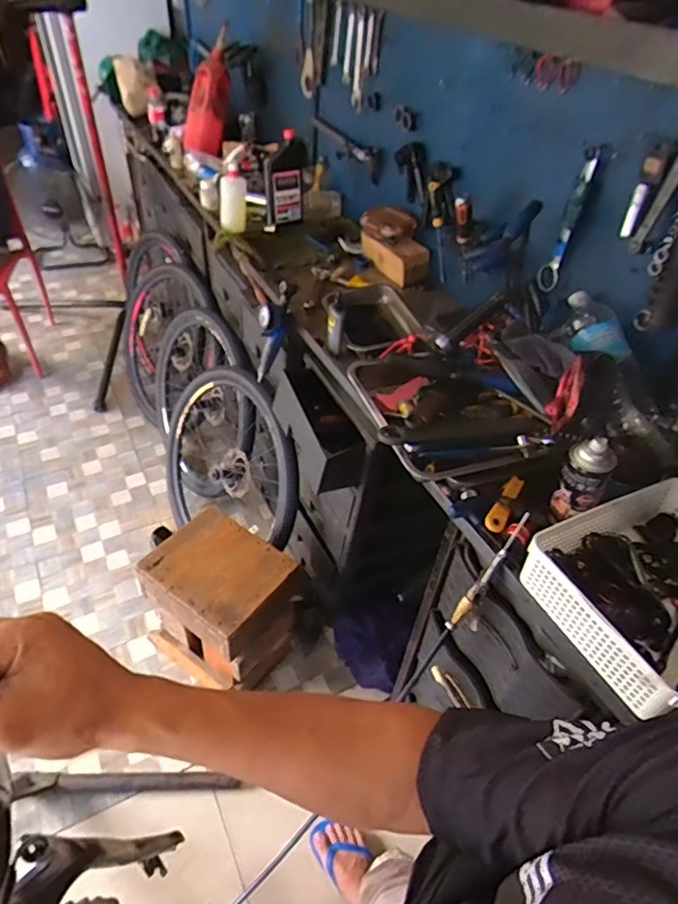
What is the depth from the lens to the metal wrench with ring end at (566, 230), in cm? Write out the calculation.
Edges: (594, 148), (542, 293)
True span across the line of sight ≈ 29.0 cm
Span in the image = sqrt((594 - 542)^2 + (293 - 148)^2) = 154 px
Focal length ≈ 550 px
Depth = focal length * true span / span in the image = 550 * 29.0 / 154 = 103.6 cm
